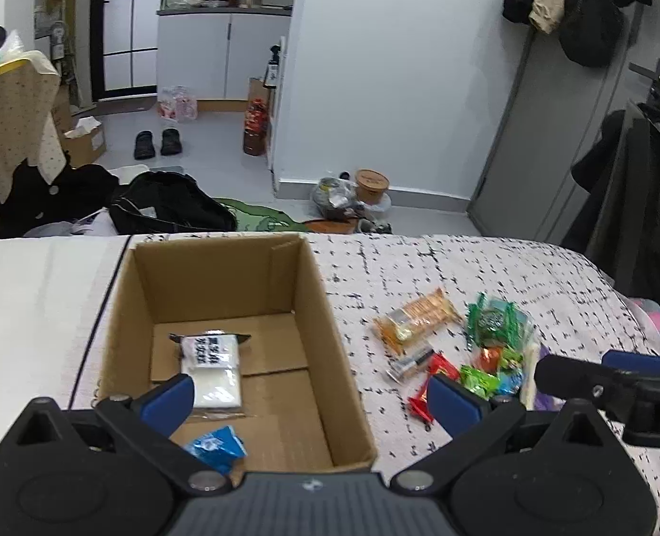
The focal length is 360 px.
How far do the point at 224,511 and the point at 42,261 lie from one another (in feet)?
1.521

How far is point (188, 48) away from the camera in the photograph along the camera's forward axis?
1865 mm

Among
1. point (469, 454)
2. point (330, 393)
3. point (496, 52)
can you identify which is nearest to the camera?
point (469, 454)

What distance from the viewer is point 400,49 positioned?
3.645 feet

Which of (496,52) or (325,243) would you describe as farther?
(496,52)

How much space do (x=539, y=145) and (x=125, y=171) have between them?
176.6 centimetres

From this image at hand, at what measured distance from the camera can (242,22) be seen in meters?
1.833

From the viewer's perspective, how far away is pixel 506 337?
340 millimetres

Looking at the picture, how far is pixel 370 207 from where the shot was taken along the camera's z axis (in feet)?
4.381

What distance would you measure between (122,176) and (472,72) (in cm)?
155.3

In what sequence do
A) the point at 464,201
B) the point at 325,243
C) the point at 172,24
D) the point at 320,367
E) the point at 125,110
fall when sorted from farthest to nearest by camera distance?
the point at 125,110, the point at 172,24, the point at 464,201, the point at 325,243, the point at 320,367

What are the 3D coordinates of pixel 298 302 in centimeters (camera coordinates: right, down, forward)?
(-2.9, 3.2, 32.7)

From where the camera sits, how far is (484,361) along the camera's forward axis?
32.7 centimetres

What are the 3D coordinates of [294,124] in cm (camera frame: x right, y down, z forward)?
(-13.1, -55.1, 127.8)

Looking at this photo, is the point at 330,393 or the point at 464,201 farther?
the point at 464,201

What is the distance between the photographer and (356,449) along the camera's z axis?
19.4 centimetres

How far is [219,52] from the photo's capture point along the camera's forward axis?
1.933 meters

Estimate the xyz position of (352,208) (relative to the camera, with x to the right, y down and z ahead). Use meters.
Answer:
(0.084, -0.221, 1.313)

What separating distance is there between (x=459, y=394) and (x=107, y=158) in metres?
1.949

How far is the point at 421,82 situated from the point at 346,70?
293mm

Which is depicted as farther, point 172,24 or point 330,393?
point 172,24

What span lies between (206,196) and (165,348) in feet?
2.903

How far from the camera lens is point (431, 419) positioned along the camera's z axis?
0.289m
